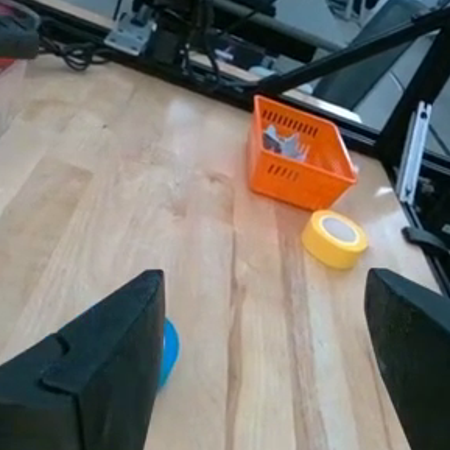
Q1. How wide is the yellow tape at (335, 242), so I know how far to open the claw? Report lengths in mm.
A1. Approximately 57 mm.

